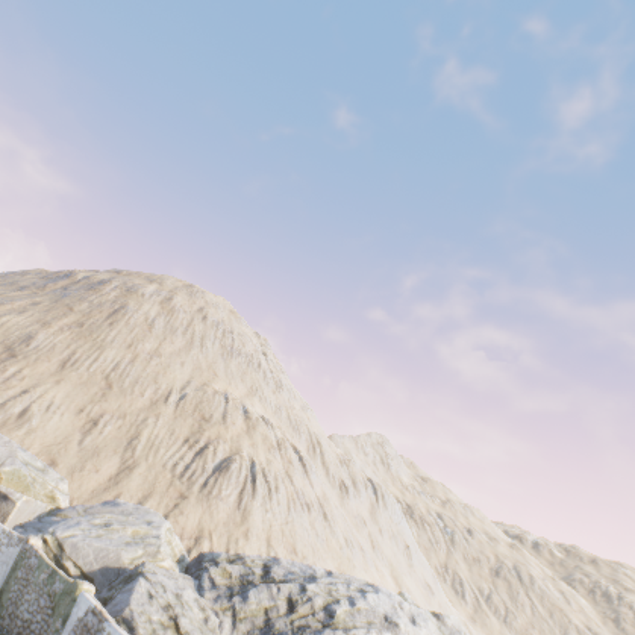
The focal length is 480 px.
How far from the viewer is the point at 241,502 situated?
50169mm

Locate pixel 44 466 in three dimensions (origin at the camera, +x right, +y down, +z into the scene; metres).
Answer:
(-18.53, 10.15, 30.73)

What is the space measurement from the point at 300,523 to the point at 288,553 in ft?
20.6

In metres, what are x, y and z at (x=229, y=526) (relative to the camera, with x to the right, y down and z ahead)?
(-8.83, 20.46, 46.69)

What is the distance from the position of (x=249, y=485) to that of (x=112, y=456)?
1499 centimetres

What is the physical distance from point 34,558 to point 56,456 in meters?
29.5

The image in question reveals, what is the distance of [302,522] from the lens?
55444mm

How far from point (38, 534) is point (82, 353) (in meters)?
45.3

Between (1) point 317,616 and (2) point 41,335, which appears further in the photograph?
(2) point 41,335

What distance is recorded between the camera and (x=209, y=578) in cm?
2324

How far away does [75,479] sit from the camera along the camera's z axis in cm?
4379

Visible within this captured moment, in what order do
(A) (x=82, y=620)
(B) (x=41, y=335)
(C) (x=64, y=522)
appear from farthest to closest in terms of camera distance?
(B) (x=41, y=335) → (C) (x=64, y=522) → (A) (x=82, y=620)

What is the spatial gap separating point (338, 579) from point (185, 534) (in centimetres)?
2165

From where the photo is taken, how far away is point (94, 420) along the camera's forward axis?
174 ft

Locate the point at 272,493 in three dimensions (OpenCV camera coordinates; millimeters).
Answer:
(-5506, 20025, 54900)

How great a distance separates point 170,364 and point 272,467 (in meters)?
24.0

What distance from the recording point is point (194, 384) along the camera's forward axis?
7144 centimetres

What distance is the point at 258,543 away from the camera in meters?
46.8

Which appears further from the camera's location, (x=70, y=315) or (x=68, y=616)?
(x=70, y=315)

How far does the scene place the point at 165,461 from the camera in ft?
170

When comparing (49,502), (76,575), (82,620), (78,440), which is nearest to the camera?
(82,620)

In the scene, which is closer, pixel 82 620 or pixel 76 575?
pixel 82 620

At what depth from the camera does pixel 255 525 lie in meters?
48.7
